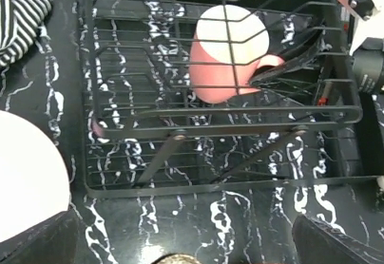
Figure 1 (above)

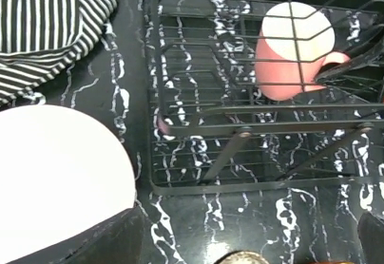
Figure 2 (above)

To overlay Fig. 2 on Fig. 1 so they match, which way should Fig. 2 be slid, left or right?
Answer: left
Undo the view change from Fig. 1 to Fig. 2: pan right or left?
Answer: right
